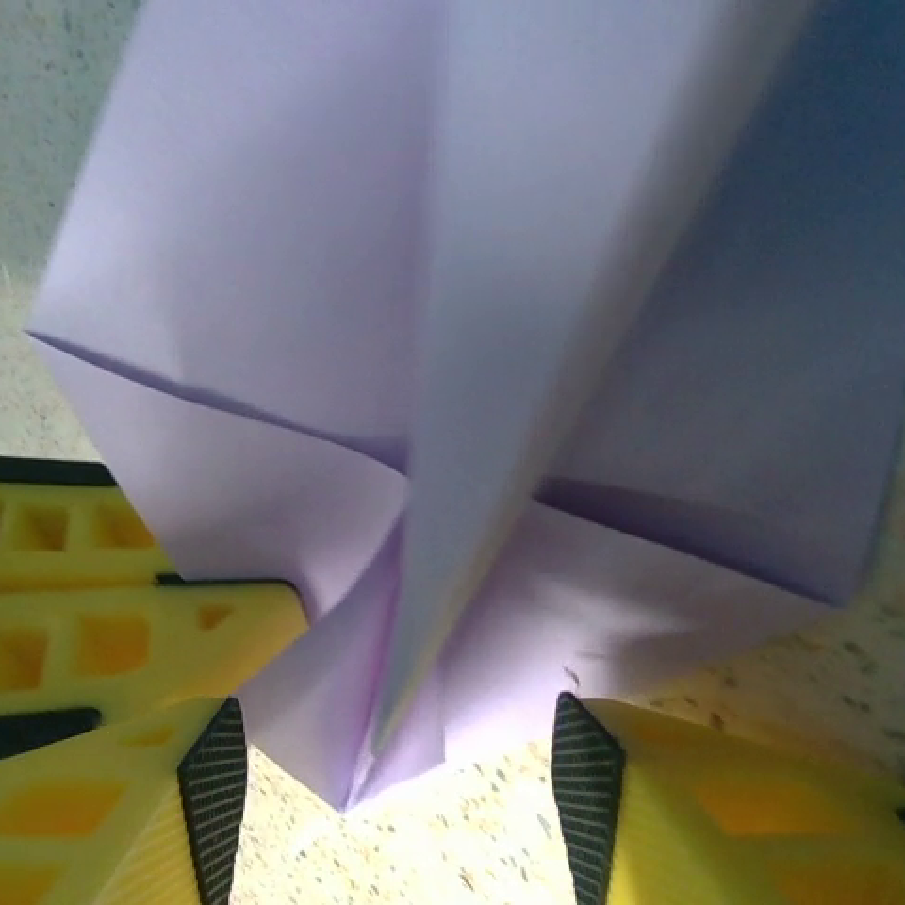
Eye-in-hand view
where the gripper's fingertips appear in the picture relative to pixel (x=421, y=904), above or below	above
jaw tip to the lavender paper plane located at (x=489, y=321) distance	5.2 centimetres
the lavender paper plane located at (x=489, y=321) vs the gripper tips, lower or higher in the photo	higher
